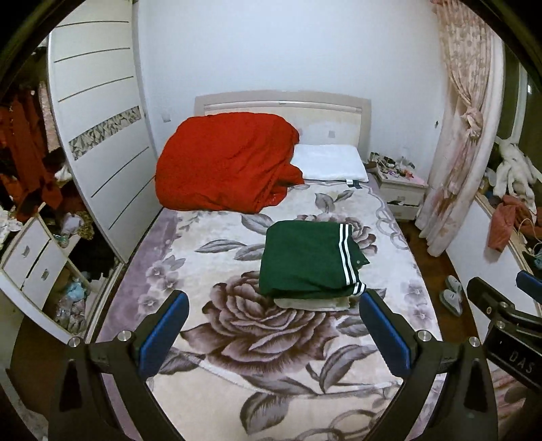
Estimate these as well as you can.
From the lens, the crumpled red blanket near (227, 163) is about 102.5 cm away.
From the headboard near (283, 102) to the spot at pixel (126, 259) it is 166.2 cm.
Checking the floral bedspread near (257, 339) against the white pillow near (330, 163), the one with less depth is the floral bedspread.
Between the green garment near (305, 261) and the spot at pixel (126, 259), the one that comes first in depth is the green garment near (305, 261).
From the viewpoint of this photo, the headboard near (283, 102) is 123.8 cm away.
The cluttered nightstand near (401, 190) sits 134.0 cm from the camera.
